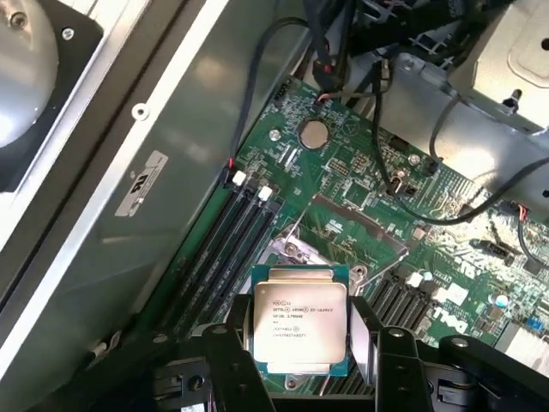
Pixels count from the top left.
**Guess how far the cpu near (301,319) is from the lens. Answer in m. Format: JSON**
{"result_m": 0.139}

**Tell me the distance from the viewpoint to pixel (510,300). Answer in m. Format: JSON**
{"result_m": 0.238}

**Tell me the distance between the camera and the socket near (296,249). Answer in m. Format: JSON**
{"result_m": 0.238}

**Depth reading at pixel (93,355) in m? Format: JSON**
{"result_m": 0.210}

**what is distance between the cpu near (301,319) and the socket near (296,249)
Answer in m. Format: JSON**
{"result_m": 0.101}

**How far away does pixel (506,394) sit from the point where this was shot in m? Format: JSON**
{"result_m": 0.082}

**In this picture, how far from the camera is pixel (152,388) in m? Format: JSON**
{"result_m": 0.092}

